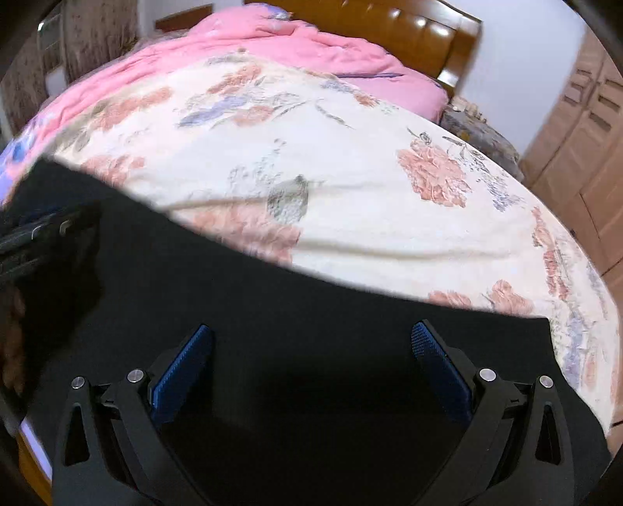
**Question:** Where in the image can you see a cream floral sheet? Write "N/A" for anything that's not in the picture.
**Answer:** [370, 195]

